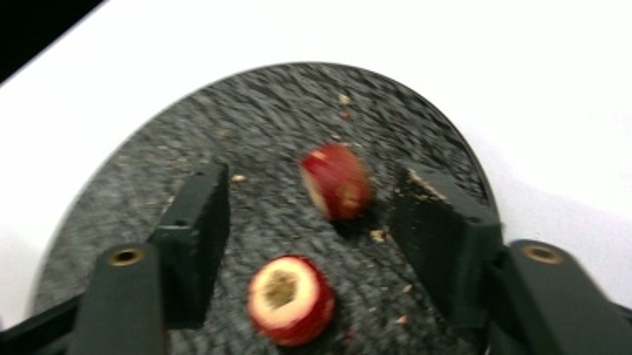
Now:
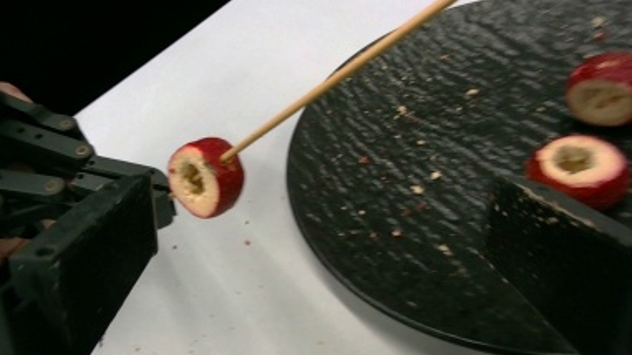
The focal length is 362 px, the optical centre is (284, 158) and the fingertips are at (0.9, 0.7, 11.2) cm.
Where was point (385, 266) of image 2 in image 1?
out of view
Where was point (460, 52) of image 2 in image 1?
[235, 121]
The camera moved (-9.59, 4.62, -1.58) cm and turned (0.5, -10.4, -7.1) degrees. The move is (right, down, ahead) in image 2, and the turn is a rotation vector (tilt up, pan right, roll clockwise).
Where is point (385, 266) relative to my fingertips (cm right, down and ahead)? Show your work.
Match in image 1: out of view, so can't triangulate
Depth ≈ 15.3 cm
Right of the camera = (x - centre x) · depth / focal length = (385 - 284) · 15.3 / 362 = 4.3 cm
Down from the camera = (y - centre y) · depth / focal length = (266 - 158) · 15.3 / 362 = 4.6 cm
From the fingertips = (right, down, depth) - fingertips = (4.3, 4.6, 15.3) - (0.9, 0.7, 11.2) = (3.4, 3.9, 4.1) cm
Between the fingers? no
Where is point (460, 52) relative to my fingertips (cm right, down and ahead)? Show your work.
Match in image 1: (235, 121)
Lens distortion: small
With the camera's turn undone = (235, 121) rotated by (-0.5, 10.4, 7.1) degrees = (306, 123)
Parallax in x = 306 - 460 = -154 px
Pixels from centre = 306 - 284 = 22 px
Depth = (focal length · move right - pixels from centre · move ahead) / parallax = (362 · (-9.59) - 22 · (-1.58)) / (-154) = (-3471.58 - (-34.76)) / (-154) = -3436.82 / (-154) = 22.3 cm
Right of the camera = (x - centre x) · depth / focal length = (460 - 284) · 22.3 / 362 = 10.8 cm
Down from the camera = (y - centre y) · depth / focal length = (52 - 158) · 22.3 / 362 = -6.5 cm
From the fingertips = (right, down, depth) - fingertips = (10.8, -6.5, 22.3) - (0.9, 0.7, 11.2) = (9.9, -7.2, 11.1) cm
Between the fingers? no
